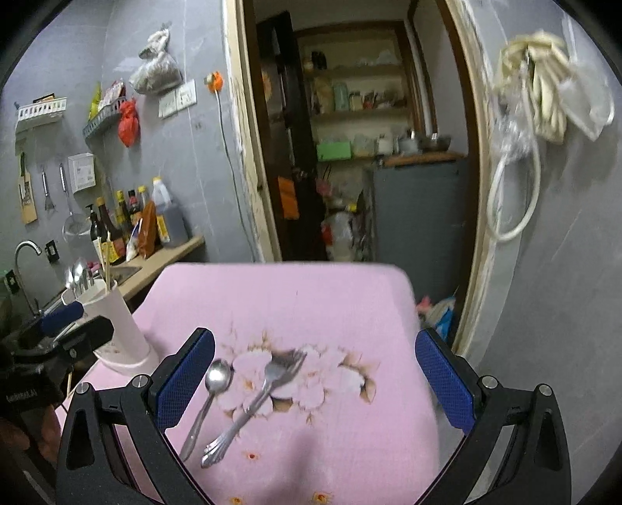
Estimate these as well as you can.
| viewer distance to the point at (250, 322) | 0.35 meters |
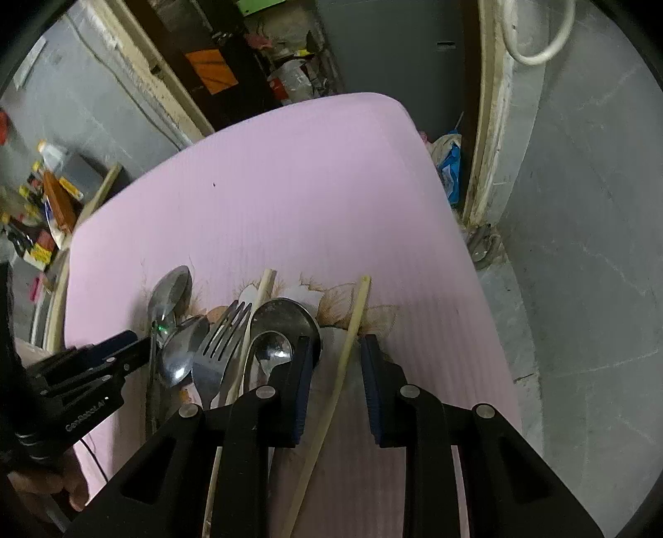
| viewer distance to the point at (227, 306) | 0.16 meters |
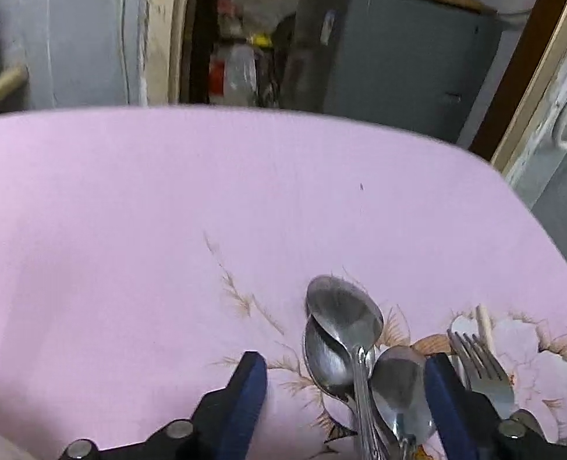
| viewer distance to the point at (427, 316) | 0.18 meters |
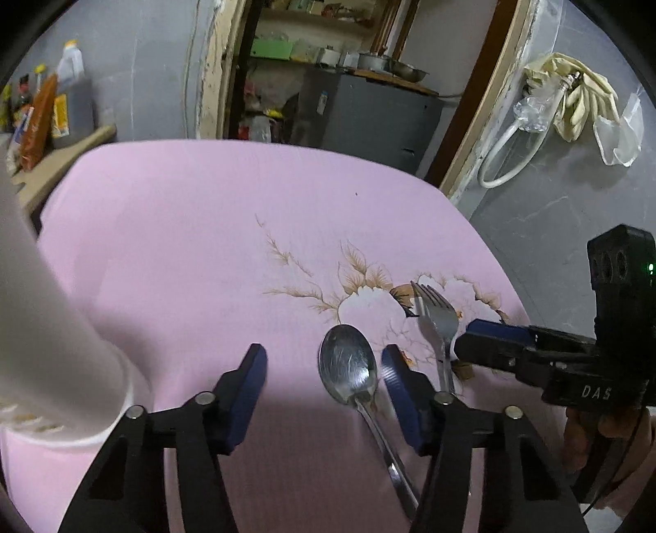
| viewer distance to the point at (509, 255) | 0.62 meters |
